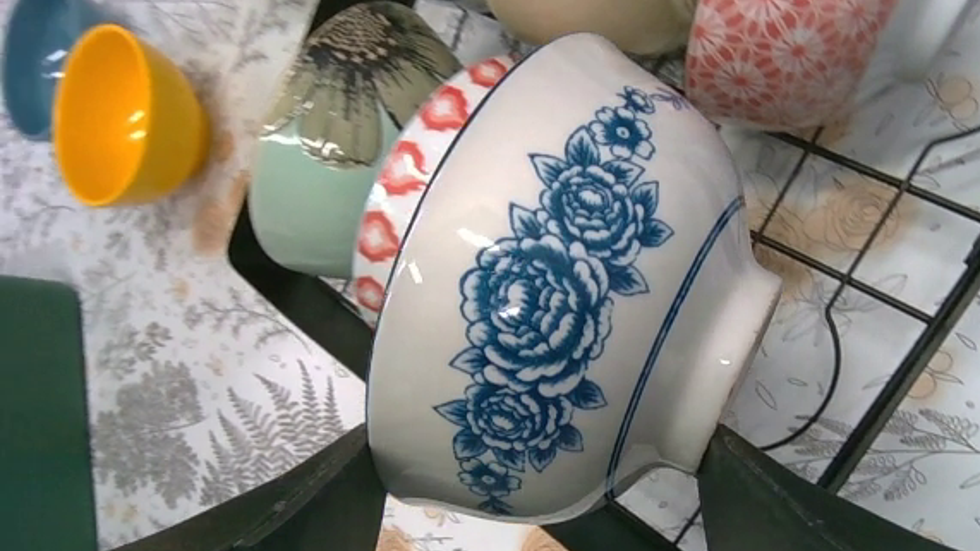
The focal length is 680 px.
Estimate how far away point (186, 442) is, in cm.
47.1
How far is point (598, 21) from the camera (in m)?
0.218
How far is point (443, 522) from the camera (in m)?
0.358
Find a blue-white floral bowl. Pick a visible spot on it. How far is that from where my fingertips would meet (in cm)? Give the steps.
Where the fingertips would meet: at (543, 441), depth ~ 14.9 cm
Blue-white floral bowl: at (550, 278), depth ~ 11.1 cm
Forward = object depth - fingertip depth = 11.1 - 14.9 = -3.8 cm
Right of the fingertips ~ 0.1 cm
Down from the fingertips ~ -3.1 cm
Distance = sqrt(forward**2 + right**2 + down**2) = sqrt((-3.8)**2 + 0.1**2 + (-3.1)**2) = 4.9 cm
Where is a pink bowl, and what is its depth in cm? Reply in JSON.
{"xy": [793, 18], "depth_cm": 16.9}
